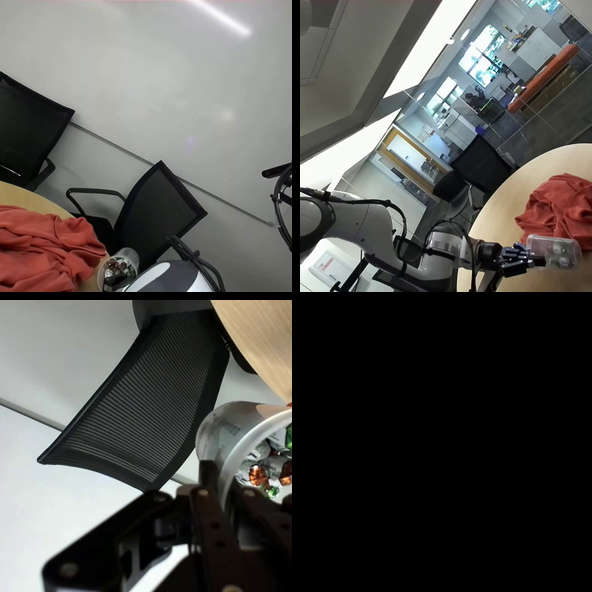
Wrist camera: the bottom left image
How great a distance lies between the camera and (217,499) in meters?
0.121

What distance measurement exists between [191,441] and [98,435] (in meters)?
0.313

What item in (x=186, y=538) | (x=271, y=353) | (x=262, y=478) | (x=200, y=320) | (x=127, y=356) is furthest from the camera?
(x=200, y=320)

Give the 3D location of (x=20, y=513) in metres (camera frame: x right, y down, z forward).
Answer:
(-0.440, 0.239, 1.064)

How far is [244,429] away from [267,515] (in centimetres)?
6.0

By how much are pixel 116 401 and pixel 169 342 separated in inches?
6.63

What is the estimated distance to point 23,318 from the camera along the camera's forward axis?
1.052 m

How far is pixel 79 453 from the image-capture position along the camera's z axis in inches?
24.36

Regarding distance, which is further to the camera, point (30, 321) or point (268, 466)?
point (30, 321)

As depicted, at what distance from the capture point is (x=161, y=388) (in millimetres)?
659

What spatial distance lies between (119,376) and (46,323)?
0.663 m

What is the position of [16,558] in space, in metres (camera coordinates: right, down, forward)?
(-0.455, 0.394, 1.062)

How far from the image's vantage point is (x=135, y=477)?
822 mm

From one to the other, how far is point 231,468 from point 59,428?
0.982 m

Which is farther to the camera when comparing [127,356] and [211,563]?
[127,356]

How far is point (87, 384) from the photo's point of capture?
1.067 m

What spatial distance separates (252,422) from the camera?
6.06 inches

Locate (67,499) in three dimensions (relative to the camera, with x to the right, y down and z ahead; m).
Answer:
(-0.278, 0.190, 1.063)

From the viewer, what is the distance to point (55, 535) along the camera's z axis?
1.062 metres

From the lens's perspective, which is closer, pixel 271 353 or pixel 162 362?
pixel 271 353

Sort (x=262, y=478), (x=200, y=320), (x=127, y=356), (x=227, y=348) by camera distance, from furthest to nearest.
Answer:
(x=227, y=348) > (x=200, y=320) > (x=127, y=356) > (x=262, y=478)

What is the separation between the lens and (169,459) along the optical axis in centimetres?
82.5

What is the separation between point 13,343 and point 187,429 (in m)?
0.699
